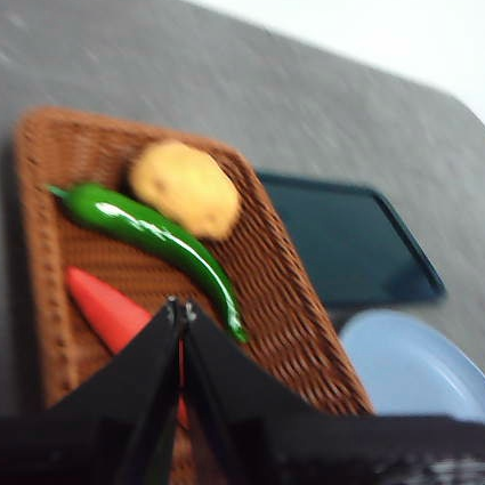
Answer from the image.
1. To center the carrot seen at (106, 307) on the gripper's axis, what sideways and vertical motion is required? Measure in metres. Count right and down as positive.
(-0.044, 0.088)
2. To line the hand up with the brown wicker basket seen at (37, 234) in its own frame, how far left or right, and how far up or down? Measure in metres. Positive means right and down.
(-0.078, 0.038)
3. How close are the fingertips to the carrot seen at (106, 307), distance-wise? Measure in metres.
0.181
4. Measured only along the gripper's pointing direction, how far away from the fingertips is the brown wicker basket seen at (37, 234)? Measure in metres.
0.143
